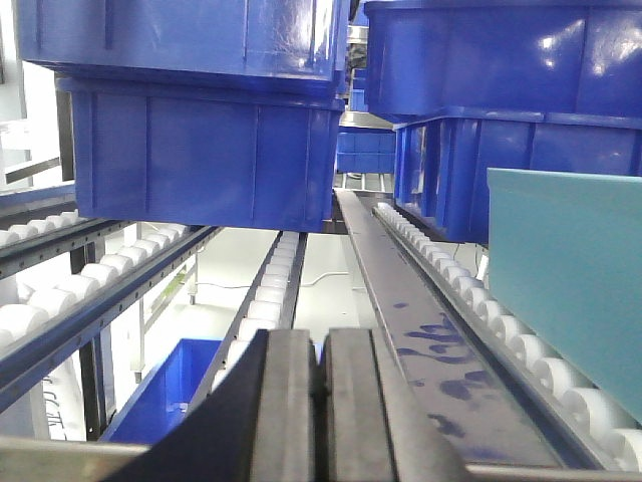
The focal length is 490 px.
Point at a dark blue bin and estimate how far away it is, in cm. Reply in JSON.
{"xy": [177, 155], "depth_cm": 62.4}
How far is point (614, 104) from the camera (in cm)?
67.8
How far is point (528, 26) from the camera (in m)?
0.657
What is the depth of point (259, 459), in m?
0.070
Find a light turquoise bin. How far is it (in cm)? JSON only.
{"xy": [565, 230], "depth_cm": 30.8}
